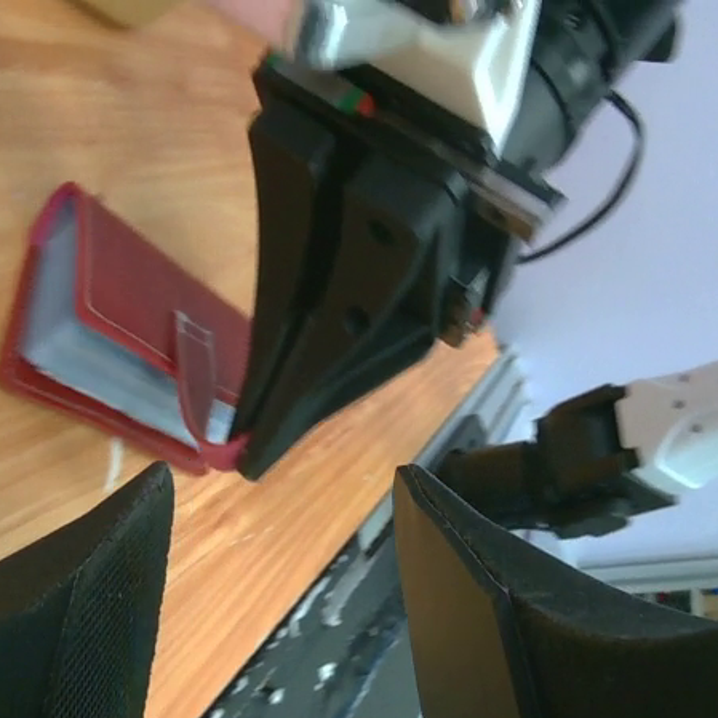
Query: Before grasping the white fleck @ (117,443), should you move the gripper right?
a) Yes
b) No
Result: b) No
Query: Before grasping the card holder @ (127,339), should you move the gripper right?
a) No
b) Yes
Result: a) No
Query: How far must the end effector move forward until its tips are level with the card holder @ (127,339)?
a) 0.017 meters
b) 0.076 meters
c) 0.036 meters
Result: b) 0.076 meters
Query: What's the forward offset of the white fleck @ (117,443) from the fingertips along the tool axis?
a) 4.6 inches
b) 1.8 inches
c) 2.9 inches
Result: c) 2.9 inches
